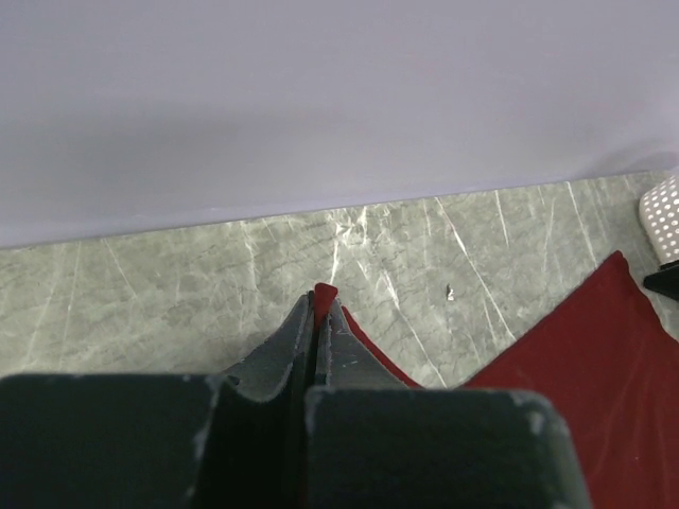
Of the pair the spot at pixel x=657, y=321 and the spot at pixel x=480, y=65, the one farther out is the spot at pixel x=657, y=321.
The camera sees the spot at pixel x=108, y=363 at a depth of 8.6 in.
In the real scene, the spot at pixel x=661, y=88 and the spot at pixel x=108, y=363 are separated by 17.7 in, point to point.
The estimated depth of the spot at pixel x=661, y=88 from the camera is 13.3 in.
